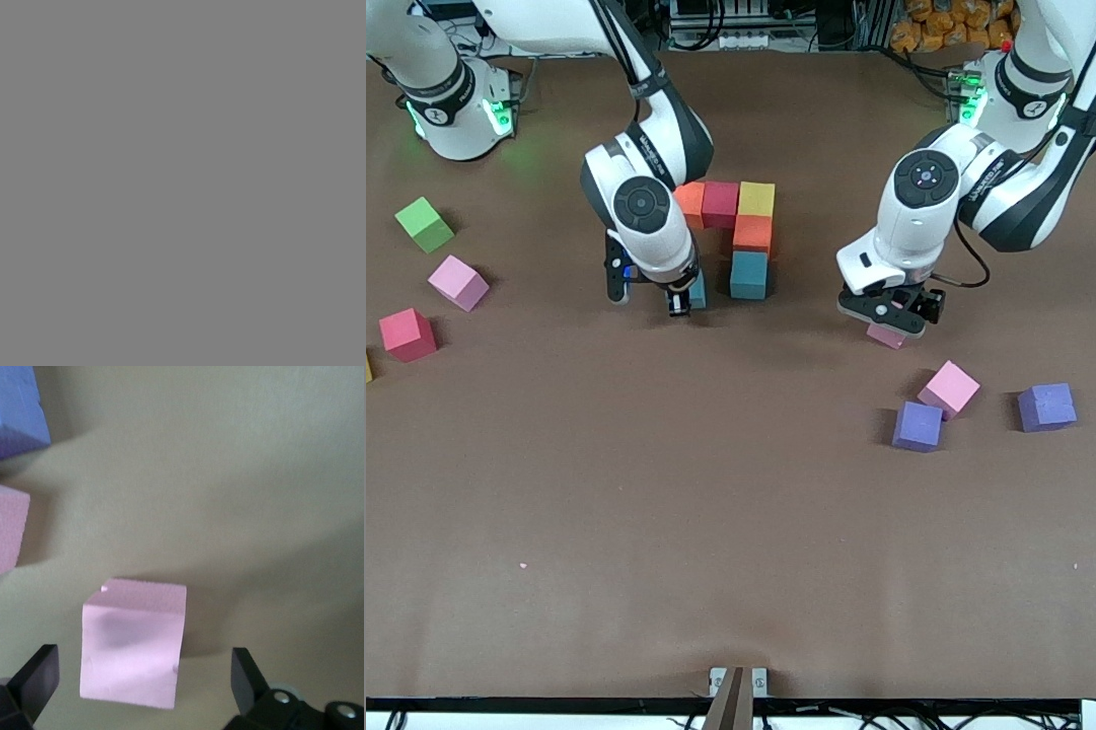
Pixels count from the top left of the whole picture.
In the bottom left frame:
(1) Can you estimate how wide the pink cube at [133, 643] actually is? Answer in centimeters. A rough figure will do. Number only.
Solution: 6
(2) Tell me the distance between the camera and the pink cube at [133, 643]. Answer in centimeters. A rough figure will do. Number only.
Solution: 17
